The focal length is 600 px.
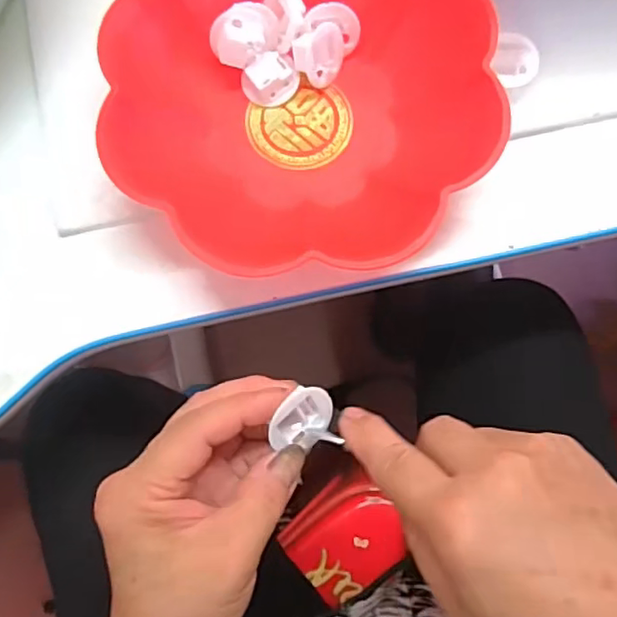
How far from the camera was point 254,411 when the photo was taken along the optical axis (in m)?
0.250

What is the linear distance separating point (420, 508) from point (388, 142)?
211 mm

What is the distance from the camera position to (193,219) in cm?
29.9

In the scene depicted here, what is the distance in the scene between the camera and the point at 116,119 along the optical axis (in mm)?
310

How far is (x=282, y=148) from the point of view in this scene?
34.4 cm

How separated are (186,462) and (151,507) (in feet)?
0.069

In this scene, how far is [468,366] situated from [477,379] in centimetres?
1.3

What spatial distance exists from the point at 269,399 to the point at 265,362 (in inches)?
27.94

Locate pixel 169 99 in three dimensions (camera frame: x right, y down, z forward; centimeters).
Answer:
(-7.5, -11.2, 33.0)

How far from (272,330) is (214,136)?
0.632 m

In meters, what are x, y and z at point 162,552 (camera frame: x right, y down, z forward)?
(-0.054, 0.090, 0.222)

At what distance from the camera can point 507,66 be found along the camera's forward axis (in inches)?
13.47

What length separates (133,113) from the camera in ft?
1.038

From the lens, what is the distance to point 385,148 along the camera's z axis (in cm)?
34.4

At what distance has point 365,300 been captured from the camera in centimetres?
93.2

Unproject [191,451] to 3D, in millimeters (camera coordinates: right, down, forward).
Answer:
(-47, 57, 239)

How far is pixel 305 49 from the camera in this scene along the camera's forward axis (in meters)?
0.329

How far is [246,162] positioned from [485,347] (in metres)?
0.271
